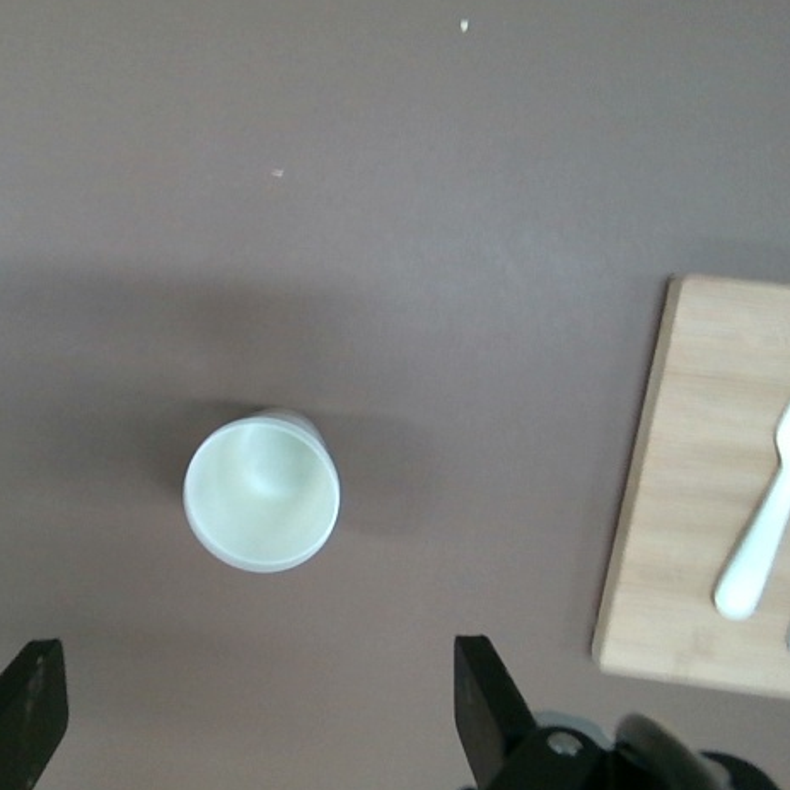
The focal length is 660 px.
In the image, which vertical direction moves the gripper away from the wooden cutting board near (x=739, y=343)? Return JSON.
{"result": "down"}
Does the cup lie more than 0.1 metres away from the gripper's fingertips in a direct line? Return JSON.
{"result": true}
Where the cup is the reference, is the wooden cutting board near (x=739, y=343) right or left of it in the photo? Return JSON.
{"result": "right"}
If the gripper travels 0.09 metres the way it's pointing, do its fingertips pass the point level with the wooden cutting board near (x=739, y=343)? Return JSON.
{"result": false}
